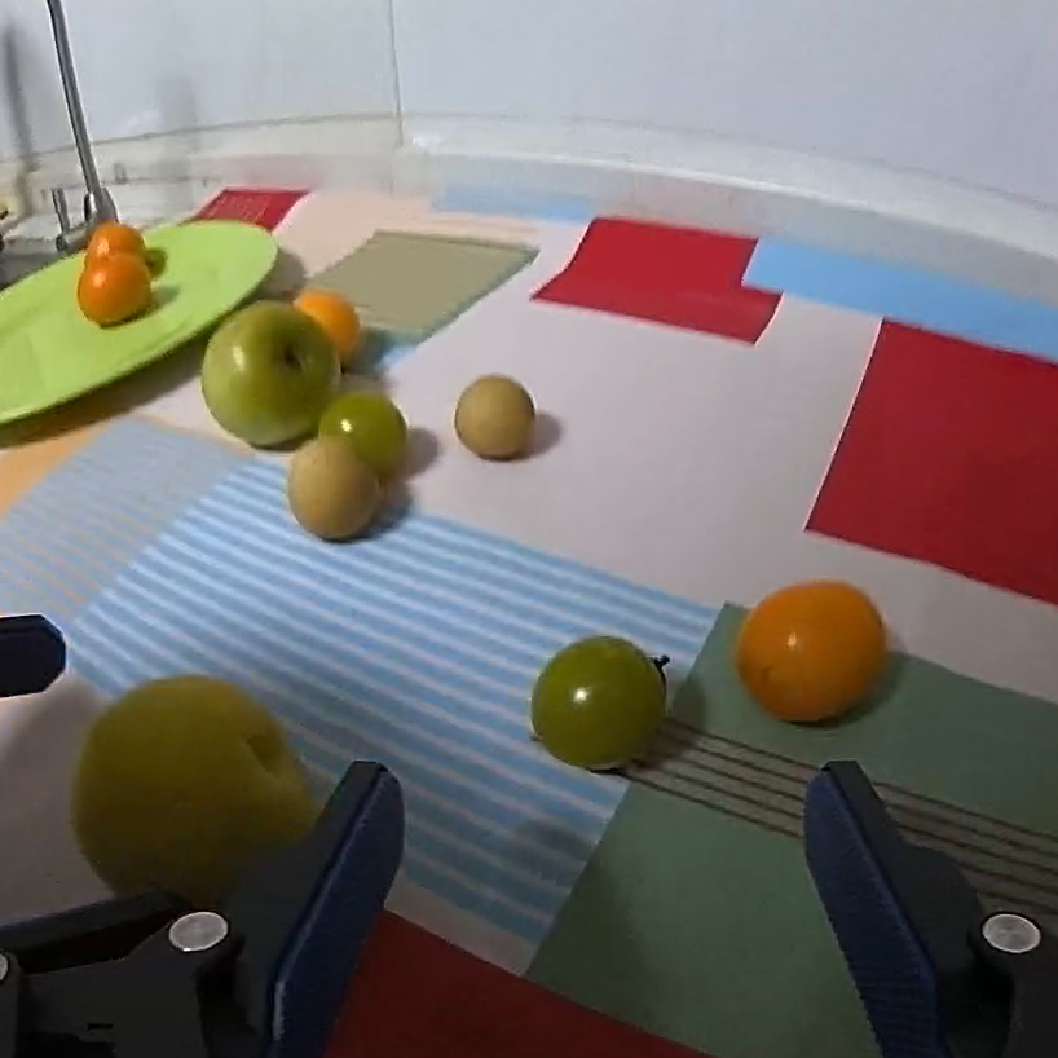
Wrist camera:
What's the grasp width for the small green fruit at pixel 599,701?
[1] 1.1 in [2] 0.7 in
1
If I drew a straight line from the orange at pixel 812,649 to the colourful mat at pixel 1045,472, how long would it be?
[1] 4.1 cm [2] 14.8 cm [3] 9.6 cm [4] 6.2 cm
2
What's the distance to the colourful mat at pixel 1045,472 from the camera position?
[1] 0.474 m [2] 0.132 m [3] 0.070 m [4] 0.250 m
4
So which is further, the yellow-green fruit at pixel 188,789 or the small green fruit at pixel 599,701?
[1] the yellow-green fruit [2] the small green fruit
2
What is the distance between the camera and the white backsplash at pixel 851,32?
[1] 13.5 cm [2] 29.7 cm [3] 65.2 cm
2
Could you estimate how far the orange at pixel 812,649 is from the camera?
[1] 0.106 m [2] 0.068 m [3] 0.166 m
3
